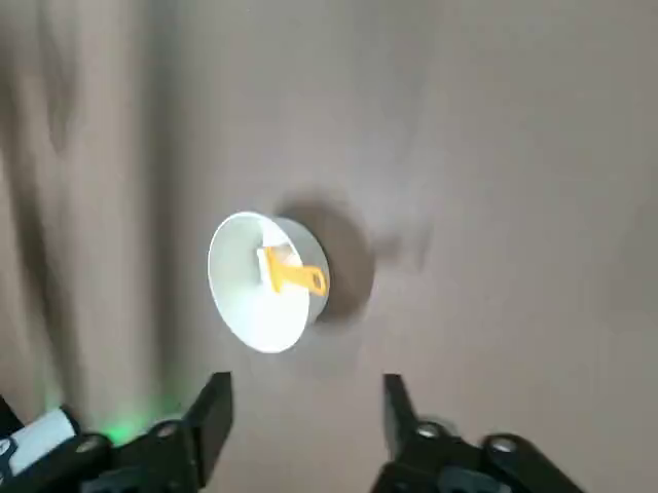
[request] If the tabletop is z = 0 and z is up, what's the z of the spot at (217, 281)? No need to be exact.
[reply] around 4 centimeters
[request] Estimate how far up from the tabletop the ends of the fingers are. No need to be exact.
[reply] around 15 centimeters
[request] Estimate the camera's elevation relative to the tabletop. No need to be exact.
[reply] around 26 centimeters
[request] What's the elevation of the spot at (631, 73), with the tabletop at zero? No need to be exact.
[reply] around 0 centimeters
